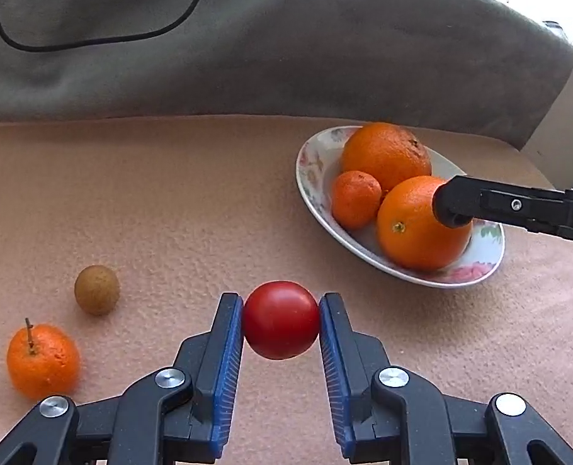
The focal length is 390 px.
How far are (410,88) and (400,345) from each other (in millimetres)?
269

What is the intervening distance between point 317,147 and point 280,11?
0.371ft

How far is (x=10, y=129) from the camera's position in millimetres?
256

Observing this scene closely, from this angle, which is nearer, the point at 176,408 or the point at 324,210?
the point at 176,408

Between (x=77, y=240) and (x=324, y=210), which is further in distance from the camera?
(x=324, y=210)

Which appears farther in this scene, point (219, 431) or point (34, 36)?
point (34, 36)

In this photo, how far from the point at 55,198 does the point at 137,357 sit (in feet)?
0.42

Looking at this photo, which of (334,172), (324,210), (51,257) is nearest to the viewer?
(51,257)

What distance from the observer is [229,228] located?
25.8cm

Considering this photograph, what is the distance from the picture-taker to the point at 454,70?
0.36 metres

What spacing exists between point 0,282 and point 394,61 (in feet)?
1.21

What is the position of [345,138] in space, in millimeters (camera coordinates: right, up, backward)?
(52, 83, -331)

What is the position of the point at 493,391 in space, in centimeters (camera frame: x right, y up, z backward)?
(13.3, -10.4, -20.9)

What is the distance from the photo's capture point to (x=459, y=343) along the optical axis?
9.24 inches

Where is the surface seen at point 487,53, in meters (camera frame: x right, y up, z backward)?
(0.227, 0.196, -0.356)

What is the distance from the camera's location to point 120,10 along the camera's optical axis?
0.23 metres

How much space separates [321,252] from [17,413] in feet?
0.69

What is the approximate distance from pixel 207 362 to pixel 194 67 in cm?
24.3

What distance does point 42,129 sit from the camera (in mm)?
267

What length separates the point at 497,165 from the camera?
431 millimetres

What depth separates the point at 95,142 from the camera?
0.904ft

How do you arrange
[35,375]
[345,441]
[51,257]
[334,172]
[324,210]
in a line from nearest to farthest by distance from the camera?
[345,441] → [35,375] → [51,257] → [324,210] → [334,172]

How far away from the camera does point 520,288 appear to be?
0.29 metres
